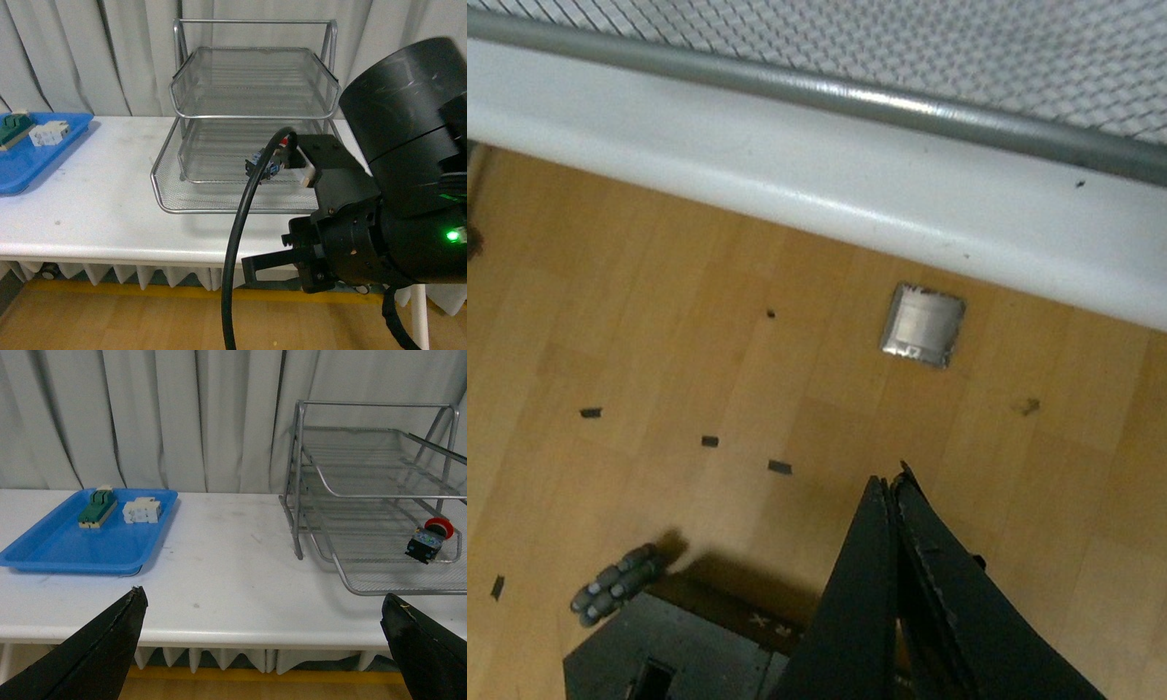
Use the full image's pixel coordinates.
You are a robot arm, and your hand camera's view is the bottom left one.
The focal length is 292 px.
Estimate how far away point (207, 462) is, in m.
0.713
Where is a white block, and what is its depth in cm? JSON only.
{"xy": [140, 509], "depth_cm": 64.7}
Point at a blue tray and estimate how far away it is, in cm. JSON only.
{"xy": [65, 548], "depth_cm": 56.8}
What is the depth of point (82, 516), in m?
0.632
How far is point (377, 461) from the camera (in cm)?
67.6
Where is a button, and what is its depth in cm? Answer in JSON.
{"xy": [431, 542], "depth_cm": 39.3}
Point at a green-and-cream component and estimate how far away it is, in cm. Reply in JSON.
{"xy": [98, 506], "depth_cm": 67.0}
